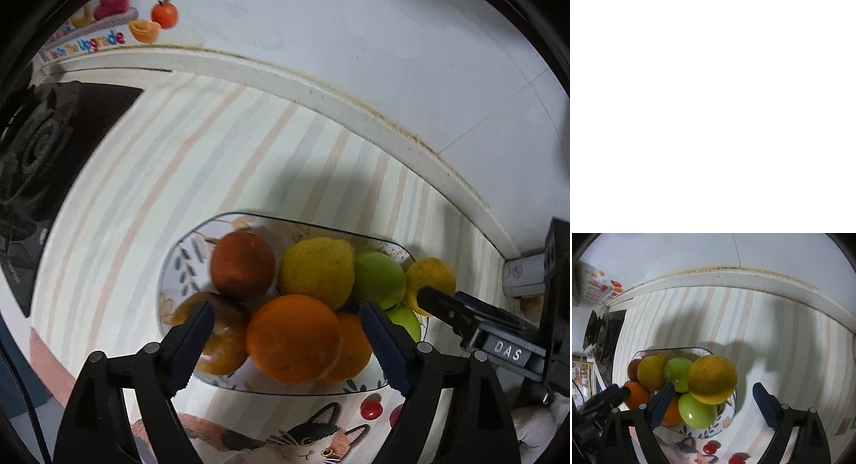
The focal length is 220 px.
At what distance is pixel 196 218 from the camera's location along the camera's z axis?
0.207 metres

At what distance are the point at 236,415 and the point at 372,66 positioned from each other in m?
0.402

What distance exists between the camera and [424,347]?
67mm

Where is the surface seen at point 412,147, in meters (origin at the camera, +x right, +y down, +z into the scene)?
(0.167, -0.127, 0.237)

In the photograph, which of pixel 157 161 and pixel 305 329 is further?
pixel 157 161

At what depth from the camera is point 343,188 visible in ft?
0.799

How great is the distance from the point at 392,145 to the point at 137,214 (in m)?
0.326

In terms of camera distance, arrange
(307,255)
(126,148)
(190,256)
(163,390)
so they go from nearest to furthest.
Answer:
(163,390)
(307,255)
(190,256)
(126,148)

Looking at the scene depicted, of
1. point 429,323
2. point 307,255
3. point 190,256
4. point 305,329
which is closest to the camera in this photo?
point 305,329

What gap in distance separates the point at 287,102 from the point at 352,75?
0.098 metres

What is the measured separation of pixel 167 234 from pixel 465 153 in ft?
1.233

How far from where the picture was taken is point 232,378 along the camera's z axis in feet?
0.537

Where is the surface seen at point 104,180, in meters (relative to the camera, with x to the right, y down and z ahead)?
(-0.226, -0.077, 0.193)

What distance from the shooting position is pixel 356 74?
0.618ft

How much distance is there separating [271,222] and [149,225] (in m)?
0.130

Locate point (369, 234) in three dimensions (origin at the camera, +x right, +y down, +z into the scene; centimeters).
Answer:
(9.5, -1.0, 23.8)

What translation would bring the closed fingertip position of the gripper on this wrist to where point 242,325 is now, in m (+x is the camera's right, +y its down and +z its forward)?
(-0.030, 0.022, 0.011)

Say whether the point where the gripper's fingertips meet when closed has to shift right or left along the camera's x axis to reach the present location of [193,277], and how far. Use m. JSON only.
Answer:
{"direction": "left", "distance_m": 0.083}

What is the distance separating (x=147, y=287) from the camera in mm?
184

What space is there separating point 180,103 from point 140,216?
0.546 ft

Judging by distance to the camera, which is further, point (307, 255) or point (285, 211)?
point (285, 211)

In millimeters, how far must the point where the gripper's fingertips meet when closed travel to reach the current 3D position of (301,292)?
25

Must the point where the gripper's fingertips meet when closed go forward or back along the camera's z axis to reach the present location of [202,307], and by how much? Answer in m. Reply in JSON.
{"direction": "back", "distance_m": 0.031}

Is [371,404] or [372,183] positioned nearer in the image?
[371,404]

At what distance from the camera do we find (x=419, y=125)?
0.211 metres

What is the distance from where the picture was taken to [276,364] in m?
0.112

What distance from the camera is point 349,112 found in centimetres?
23.7
